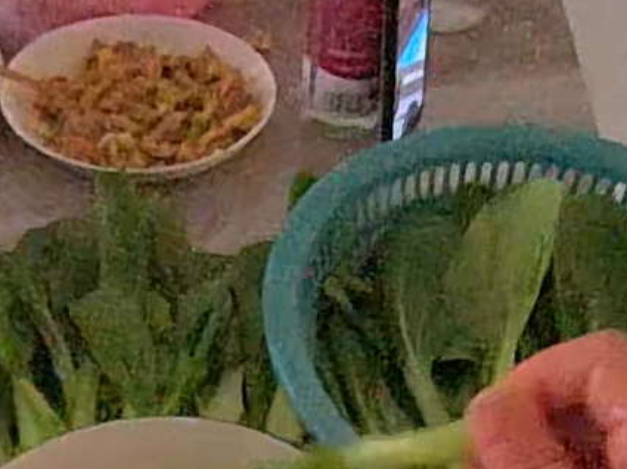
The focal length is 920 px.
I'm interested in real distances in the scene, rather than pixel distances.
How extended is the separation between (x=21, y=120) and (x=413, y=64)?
289 mm

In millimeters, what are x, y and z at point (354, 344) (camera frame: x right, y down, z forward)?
(23, 62, 509)

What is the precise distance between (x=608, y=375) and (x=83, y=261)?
36.8 cm

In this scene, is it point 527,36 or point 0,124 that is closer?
point 0,124

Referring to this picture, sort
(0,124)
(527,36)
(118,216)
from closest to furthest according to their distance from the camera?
(118,216) < (0,124) < (527,36)

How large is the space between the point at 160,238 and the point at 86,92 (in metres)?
0.208

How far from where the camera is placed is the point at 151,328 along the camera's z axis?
0.515 metres

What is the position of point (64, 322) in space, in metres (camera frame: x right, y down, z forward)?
(-0.139, 0.049, 0.512)

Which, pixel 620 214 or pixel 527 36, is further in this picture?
pixel 527 36

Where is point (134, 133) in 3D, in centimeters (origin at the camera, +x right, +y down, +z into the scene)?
(-12.9, -7.1, 67.7)

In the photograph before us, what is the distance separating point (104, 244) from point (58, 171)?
0.139 meters

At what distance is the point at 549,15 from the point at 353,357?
0.486m

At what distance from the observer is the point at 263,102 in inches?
27.87

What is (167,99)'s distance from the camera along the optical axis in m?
0.705

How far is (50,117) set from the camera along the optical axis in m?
0.692

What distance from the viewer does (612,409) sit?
9.47 inches

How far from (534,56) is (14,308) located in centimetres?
55.8

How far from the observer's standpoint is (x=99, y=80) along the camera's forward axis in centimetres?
72.4

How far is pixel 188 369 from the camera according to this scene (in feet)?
1.649

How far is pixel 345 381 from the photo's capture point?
0.501 m

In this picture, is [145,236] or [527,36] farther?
[527,36]

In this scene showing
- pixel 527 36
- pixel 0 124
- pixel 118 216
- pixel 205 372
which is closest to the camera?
pixel 205 372

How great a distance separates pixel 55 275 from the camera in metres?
0.536
